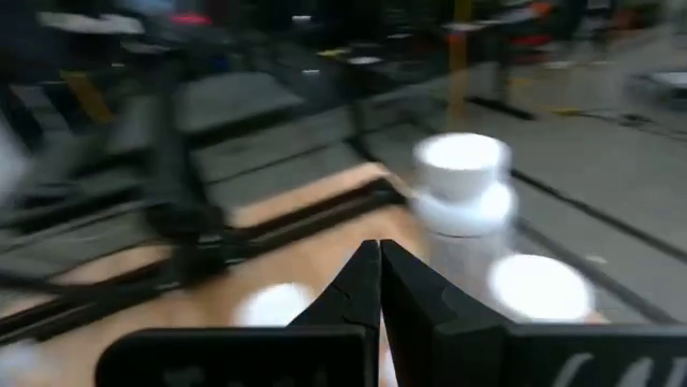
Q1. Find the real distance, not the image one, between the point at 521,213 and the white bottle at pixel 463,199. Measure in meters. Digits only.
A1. 1.920

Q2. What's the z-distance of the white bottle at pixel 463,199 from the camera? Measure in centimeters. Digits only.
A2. 21.1

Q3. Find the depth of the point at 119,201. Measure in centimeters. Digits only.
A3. 81.8

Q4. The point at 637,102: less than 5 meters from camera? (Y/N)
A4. Y

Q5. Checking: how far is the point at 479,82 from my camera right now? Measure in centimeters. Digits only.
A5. 364.2

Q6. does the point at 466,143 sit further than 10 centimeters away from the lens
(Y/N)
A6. Y

